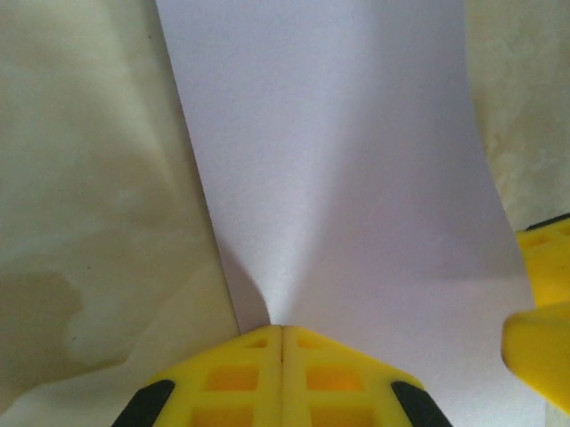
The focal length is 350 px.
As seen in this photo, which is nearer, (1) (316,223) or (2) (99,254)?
(2) (99,254)

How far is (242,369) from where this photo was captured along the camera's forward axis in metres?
0.072

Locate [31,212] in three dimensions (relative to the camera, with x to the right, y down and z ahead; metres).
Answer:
(-0.044, -0.001, 0.062)

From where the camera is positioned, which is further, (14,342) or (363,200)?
(363,200)

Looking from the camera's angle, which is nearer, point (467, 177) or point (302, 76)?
point (302, 76)

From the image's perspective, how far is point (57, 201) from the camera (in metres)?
0.064

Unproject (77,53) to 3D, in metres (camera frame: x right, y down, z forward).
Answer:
(-0.036, -0.029, 0.062)

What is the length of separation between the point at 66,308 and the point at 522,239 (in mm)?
148

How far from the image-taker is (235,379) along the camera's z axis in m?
0.073

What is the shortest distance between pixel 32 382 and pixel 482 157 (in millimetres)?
148

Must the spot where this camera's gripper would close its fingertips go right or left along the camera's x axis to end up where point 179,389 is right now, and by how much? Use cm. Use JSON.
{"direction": "left", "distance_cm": 1.8}

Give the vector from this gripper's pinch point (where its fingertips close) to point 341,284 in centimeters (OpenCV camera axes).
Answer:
(1.7, -1.4, 0.9)

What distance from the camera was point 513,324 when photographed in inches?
3.47

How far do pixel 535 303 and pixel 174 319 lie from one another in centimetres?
12.4

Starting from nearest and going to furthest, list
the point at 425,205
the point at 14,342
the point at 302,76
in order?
the point at 14,342 → the point at 302,76 → the point at 425,205

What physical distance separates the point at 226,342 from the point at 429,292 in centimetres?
7.6

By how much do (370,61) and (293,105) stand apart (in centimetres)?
2.8

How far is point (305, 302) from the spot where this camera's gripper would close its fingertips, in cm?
1.3

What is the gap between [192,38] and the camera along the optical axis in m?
0.071

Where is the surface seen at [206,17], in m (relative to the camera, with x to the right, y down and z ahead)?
(-0.015, -0.041, 0.071)

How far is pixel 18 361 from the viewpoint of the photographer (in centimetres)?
6.5

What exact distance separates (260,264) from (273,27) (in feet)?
0.184

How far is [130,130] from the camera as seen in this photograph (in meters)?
0.068

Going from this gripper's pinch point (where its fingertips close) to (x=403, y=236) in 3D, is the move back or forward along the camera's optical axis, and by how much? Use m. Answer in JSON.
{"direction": "forward", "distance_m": 0.019}

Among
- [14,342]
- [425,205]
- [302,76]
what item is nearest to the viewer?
[14,342]

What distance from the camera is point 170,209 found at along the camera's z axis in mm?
75

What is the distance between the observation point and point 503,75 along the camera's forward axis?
128mm
